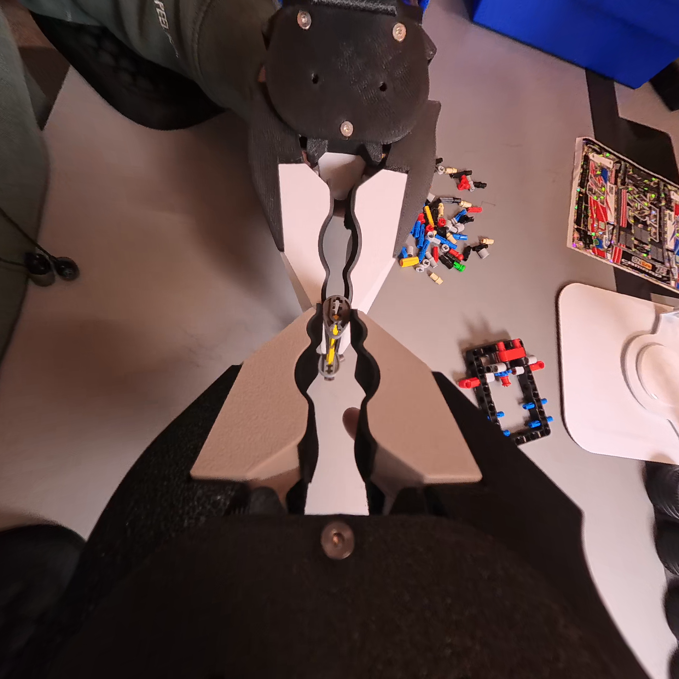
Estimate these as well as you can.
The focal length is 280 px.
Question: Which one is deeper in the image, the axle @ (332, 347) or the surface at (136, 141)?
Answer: the surface at (136, 141)

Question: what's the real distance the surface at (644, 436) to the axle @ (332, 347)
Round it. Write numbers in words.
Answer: thirty-three centimetres

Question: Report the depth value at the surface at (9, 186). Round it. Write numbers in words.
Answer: eighteen centimetres

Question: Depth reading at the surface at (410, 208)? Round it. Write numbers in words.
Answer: fifteen centimetres

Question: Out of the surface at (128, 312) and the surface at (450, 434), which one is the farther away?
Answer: the surface at (128, 312)

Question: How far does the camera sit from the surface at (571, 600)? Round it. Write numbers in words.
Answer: five centimetres

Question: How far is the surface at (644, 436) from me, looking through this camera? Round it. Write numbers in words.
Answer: twenty-seven centimetres

